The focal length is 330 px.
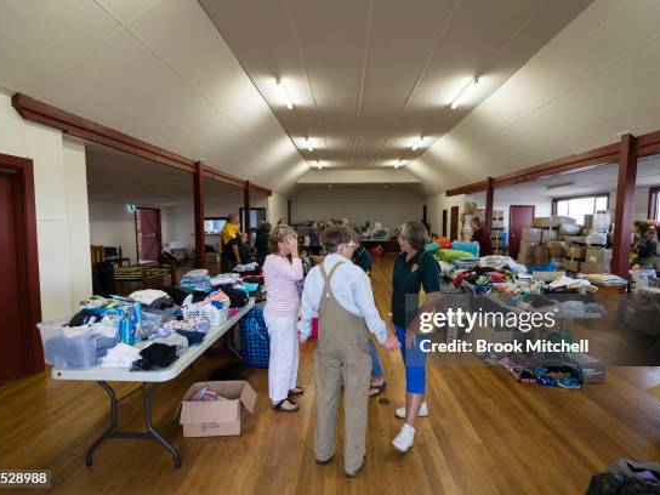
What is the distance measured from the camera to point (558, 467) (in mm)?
2027

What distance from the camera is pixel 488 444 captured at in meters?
2.26

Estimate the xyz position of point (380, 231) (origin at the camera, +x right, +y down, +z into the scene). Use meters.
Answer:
(2.15, -0.70, 14.03)

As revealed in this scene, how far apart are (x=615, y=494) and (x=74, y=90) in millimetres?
4784

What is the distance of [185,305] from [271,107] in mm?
4436

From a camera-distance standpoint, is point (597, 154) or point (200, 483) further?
point (597, 154)

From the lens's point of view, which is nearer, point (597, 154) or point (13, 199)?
point (13, 199)

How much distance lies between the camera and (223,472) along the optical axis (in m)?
2.03

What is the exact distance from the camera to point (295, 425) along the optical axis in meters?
2.49

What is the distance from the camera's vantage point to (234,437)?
2365 mm

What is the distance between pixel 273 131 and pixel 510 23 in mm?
4862

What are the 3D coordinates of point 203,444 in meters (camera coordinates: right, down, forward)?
(-0.86, 1.35, 2.29)

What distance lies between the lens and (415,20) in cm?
324

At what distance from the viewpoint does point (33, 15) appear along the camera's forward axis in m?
2.36

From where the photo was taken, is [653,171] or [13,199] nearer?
[13,199]

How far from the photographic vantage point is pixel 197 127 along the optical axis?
5.09 m

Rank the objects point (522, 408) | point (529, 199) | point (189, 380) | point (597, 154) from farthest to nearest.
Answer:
point (529, 199), point (597, 154), point (189, 380), point (522, 408)

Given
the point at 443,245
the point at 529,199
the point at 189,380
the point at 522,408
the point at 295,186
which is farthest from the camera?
the point at 295,186

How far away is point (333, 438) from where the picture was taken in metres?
2.05

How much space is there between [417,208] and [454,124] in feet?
28.7

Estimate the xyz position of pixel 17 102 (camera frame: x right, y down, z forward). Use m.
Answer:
(-2.62, -1.22, 2.86)

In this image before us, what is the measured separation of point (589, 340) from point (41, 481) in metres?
5.41

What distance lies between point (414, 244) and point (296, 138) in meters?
6.70
